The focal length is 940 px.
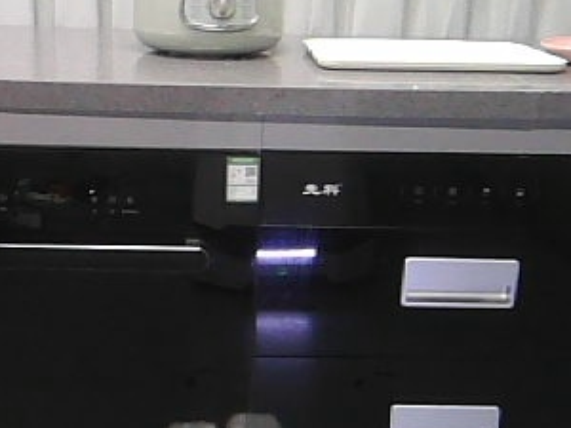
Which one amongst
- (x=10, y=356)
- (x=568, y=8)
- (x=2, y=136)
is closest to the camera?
(x=2, y=136)

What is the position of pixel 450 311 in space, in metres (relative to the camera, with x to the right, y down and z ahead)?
(0.239, 0.142, 1.396)

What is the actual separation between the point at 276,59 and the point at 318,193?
0.887 feet

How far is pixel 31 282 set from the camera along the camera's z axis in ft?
4.299

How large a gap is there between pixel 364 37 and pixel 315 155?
2.123ft

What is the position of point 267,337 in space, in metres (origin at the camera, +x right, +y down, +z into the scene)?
(-0.026, 0.182, 1.383)

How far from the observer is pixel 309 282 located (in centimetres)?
136.2

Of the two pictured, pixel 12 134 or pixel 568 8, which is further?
pixel 568 8

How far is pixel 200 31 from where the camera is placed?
4.719 ft

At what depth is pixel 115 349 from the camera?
1.359m

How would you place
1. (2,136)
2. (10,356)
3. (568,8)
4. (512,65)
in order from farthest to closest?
(568,8)
(512,65)
(10,356)
(2,136)

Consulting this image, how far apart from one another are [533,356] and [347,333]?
0.920 feet

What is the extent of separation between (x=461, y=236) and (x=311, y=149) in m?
0.253

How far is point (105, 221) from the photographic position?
51.35 inches

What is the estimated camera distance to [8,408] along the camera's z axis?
1369 millimetres

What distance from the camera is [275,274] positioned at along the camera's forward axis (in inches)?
53.29

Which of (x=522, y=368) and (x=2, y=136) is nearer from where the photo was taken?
(x=2, y=136)

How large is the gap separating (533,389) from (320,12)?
833 millimetres

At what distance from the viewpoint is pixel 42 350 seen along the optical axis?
134.7 cm

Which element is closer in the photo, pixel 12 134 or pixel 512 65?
pixel 12 134

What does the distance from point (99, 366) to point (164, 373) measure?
0.096 metres

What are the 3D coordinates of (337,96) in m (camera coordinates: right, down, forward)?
(0.069, -0.157, 1.269)

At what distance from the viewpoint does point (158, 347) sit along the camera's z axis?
1366 millimetres
